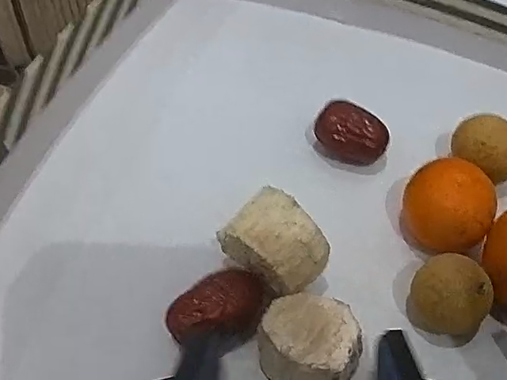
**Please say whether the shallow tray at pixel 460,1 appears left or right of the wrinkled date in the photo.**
right

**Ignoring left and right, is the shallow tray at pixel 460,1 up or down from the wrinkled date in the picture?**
up

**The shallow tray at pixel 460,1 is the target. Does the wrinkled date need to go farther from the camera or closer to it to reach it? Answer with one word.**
farther

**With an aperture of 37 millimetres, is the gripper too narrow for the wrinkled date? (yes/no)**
No

